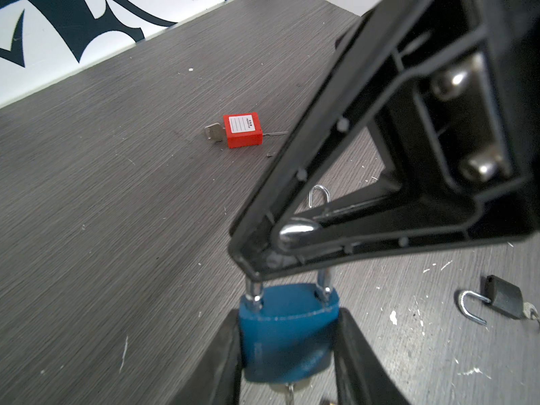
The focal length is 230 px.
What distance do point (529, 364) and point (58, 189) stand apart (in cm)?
51.1

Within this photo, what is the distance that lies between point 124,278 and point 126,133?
179mm

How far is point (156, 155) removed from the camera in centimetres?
29.4

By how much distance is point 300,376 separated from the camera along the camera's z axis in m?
0.087

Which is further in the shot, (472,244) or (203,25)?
(203,25)

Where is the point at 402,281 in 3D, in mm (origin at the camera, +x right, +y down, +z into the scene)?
(143, 79, 235)

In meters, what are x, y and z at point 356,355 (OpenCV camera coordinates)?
(0.027, 0.043, 0.069)

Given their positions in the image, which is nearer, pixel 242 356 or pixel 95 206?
pixel 242 356

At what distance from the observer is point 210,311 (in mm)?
217

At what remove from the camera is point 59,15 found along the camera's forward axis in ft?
1.116

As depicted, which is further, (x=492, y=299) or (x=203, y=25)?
(x=203, y=25)

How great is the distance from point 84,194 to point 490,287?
1.482 ft

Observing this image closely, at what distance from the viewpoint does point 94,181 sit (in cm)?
27.5

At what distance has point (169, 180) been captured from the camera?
0.914ft

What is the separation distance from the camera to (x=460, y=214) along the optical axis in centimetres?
5.7

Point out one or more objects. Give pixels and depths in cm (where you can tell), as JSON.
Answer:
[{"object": "key", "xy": [291, 392]}, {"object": "shackle", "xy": [253, 291], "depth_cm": 8.0}]

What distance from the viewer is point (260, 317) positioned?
0.264ft

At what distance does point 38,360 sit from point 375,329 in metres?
0.285
